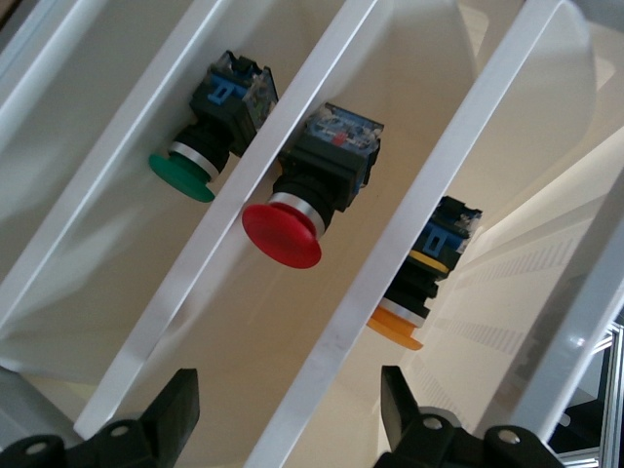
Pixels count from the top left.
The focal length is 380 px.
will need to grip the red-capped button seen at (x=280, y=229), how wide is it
about 1.5in
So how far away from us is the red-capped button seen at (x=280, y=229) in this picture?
about 6.1in
